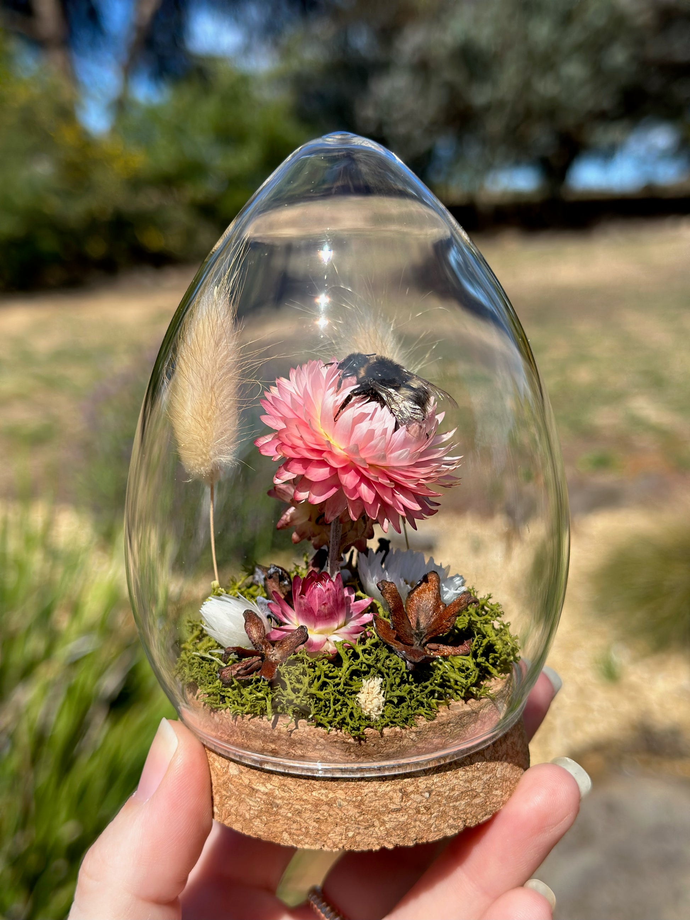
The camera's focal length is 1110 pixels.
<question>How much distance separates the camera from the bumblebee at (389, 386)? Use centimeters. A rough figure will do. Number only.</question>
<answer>20</answer>
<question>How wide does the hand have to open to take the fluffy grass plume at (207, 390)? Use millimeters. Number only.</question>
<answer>13</answer>
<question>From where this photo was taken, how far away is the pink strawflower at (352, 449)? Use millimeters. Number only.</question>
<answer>185</answer>
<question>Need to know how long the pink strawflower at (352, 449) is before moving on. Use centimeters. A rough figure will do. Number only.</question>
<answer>3</answer>
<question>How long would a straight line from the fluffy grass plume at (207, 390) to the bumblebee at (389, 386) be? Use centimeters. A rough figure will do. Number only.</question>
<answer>4</answer>
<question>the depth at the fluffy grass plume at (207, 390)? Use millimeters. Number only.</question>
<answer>206</answer>
